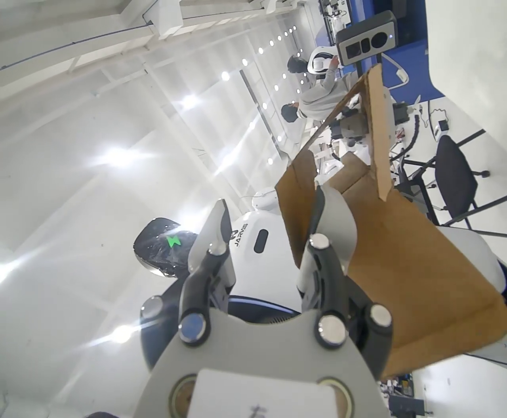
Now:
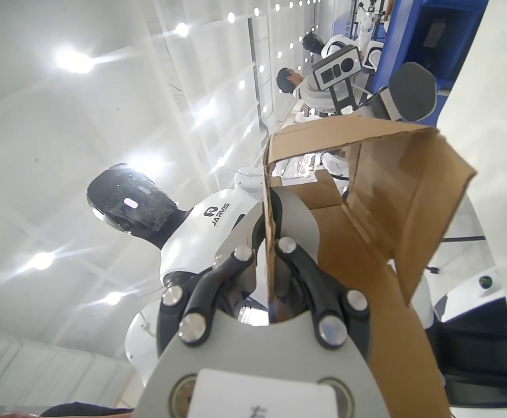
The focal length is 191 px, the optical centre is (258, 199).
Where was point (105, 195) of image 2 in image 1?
[148, 247]
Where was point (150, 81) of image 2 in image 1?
[176, 151]
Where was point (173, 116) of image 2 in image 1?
[201, 172]
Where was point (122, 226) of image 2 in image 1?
[167, 271]
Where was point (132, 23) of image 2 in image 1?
[151, 112]
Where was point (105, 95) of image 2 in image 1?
[145, 175]
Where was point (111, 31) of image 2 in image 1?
[137, 124]
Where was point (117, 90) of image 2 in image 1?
[153, 167]
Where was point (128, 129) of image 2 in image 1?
[169, 195]
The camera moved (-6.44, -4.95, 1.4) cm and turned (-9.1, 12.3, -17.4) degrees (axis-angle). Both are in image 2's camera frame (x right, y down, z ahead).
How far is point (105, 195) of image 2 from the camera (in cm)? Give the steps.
In image 1: (148, 247)
Lens distortion: too large to triangulate
Depth by eye: about 45.3 cm
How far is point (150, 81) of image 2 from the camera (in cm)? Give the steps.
In image 1: (176, 151)
Lens distortion: too large to triangulate
Depth by eye: about 322.1 cm
